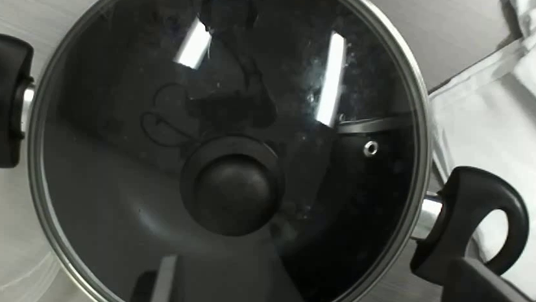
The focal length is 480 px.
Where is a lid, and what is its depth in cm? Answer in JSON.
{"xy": [266, 175], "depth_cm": 24.8}
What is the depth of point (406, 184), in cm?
28.6
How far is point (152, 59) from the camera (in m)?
0.273
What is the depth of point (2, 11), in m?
0.364
